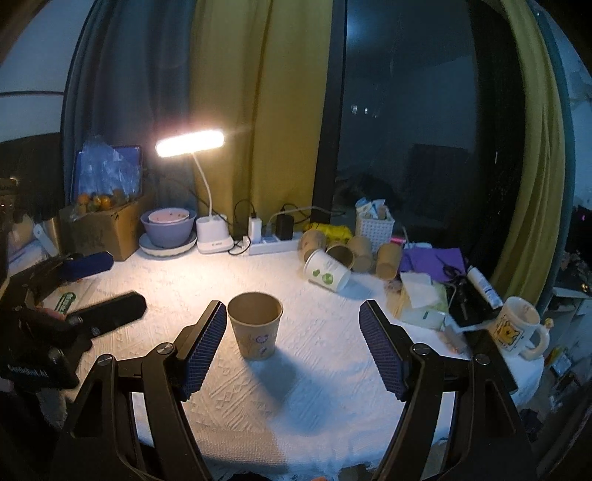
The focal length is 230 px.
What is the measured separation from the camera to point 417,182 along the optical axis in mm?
751

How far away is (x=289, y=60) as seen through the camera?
0.44m

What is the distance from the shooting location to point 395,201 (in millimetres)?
755

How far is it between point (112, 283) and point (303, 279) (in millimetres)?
444

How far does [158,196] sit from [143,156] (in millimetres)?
145

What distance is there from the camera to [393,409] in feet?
0.70

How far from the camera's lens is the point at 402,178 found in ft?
2.39

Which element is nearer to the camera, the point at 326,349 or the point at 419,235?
the point at 326,349

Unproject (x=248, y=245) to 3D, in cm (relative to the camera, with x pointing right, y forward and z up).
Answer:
(-11.6, 58.8, -0.9)

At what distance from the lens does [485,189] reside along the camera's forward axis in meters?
0.75

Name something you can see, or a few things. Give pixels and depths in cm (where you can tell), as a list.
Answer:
- cardboard box [99,225]: 41.7 cm
- mug [518,327]
- power strip [272,244]: 61.6 cm
- lit desk lamp [212,236]: 61.5 cm
- plate [168,251]: 52.1 cm
- tissue pack [422,300]: 34.7 cm

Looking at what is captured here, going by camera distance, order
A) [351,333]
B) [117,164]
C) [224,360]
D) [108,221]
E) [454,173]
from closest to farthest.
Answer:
[224,360]
[351,333]
[108,221]
[117,164]
[454,173]

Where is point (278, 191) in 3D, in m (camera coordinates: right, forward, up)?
(-0.041, 0.628, 0.142)

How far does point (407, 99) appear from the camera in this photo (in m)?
0.63

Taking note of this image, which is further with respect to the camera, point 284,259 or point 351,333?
point 284,259

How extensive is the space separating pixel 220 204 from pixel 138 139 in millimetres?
358

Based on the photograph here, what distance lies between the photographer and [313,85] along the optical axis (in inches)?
18.86

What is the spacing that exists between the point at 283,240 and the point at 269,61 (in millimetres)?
494
